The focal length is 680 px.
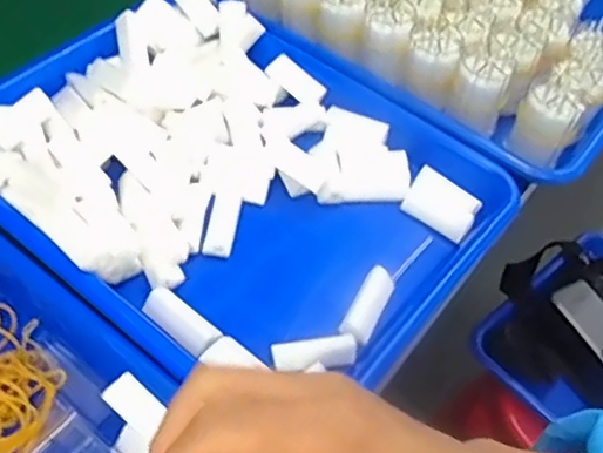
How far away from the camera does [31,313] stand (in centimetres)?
39.3

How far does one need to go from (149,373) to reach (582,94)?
331 millimetres

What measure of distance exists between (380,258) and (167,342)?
0.501 feet

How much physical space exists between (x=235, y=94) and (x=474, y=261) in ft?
0.677

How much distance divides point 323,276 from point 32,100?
233mm

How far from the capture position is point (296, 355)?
381 millimetres

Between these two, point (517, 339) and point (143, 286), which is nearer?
point (143, 286)

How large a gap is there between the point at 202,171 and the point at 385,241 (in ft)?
0.426

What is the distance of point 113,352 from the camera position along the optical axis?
0.365 m

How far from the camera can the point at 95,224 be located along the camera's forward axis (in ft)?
1.310

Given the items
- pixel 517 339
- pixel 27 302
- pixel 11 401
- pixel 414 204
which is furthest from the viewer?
pixel 517 339

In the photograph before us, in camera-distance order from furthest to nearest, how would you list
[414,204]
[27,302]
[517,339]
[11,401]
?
[517,339] > [414,204] > [27,302] > [11,401]

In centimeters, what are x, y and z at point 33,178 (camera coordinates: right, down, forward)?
(-16.5, -2.9, 41.8)

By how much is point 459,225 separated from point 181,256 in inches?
7.01

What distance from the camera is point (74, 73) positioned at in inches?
19.77

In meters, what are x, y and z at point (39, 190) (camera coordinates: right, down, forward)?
(-0.159, -0.022, 0.412)

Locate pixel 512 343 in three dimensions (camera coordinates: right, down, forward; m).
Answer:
(0.219, 0.122, 0.718)

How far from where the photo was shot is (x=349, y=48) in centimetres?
52.4

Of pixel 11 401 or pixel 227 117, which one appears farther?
pixel 227 117

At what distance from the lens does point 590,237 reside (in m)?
0.778

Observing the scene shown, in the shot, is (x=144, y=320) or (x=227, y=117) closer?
(x=144, y=320)

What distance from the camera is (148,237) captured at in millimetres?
415

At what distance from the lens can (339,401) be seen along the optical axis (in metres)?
0.225
